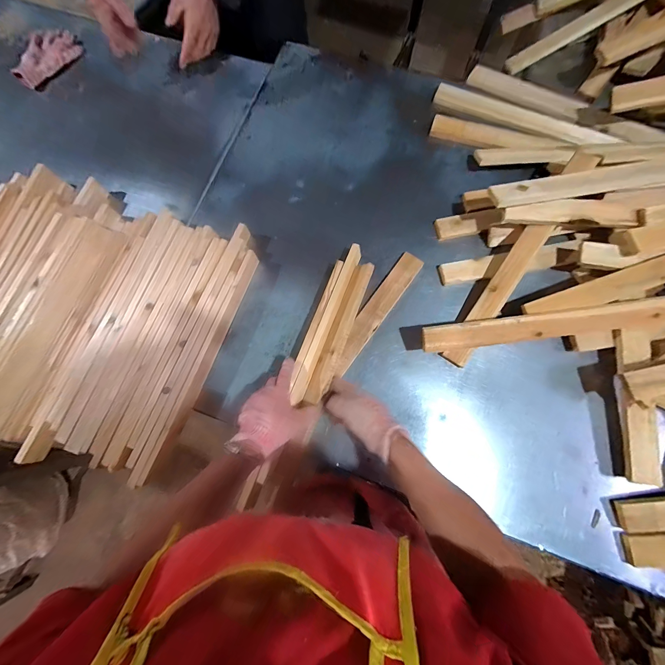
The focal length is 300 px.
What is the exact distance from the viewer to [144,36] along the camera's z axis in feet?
2.645

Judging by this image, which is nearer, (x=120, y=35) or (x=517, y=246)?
(x=517, y=246)

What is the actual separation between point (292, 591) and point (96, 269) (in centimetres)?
73.6

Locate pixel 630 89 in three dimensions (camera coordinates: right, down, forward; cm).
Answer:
(66.2, -54.1, 66.4)

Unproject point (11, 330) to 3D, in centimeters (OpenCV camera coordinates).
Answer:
(-64.7, -0.4, 60.2)

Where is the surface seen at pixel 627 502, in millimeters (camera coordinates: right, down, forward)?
(544, 313, 550)

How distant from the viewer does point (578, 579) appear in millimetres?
1209

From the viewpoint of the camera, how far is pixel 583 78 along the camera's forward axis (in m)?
0.808

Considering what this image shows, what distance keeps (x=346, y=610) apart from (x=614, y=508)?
2.129 feet

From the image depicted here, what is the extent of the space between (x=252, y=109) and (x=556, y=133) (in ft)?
2.575

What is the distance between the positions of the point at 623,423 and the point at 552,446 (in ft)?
0.437

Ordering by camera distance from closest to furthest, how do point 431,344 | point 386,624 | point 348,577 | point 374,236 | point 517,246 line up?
1. point 386,624
2. point 348,577
3. point 431,344
4. point 517,246
5. point 374,236

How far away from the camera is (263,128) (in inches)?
30.82

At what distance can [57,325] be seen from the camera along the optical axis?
627 millimetres

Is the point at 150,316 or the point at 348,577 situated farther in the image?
the point at 150,316

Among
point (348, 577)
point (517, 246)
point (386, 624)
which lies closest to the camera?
point (386, 624)

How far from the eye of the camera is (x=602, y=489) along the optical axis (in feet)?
1.859

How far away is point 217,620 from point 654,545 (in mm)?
758

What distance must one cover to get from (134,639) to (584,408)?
75.8cm

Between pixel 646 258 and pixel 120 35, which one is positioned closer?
pixel 646 258

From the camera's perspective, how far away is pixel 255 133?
779mm

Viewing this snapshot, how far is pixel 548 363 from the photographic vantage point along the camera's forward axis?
62.4 cm

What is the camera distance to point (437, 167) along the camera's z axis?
0.748m
